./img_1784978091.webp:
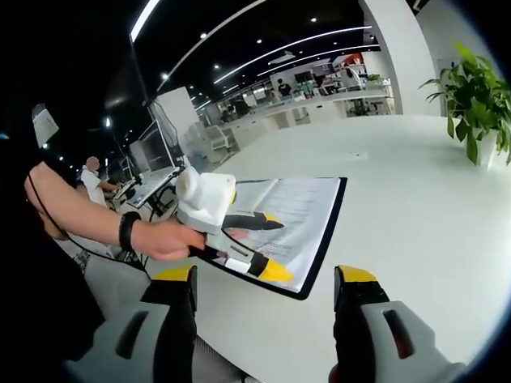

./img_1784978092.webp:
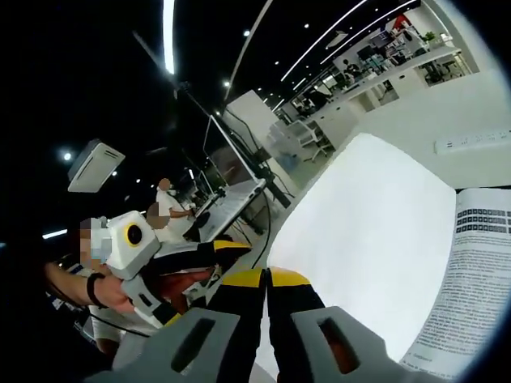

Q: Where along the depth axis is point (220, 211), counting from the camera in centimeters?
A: 58.5 cm
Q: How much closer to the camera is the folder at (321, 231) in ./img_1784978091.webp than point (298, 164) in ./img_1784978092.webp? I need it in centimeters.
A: 354.2 cm
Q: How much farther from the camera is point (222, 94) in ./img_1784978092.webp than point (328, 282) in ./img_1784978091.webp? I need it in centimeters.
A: 363.5 cm
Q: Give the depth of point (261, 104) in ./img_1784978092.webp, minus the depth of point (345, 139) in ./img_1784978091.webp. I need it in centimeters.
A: 375.1 cm
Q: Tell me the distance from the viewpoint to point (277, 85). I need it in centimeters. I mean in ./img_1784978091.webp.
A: 481.9 cm
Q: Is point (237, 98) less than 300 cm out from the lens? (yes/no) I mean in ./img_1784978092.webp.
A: No
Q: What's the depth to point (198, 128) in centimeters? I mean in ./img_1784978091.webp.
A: 363.0 cm
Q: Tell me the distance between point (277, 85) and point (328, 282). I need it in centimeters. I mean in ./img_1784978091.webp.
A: 590.3 cm
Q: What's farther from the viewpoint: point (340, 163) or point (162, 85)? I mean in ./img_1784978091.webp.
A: Point (162, 85)
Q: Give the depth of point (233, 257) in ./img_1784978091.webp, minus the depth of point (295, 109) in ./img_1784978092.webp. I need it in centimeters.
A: -435.0 cm
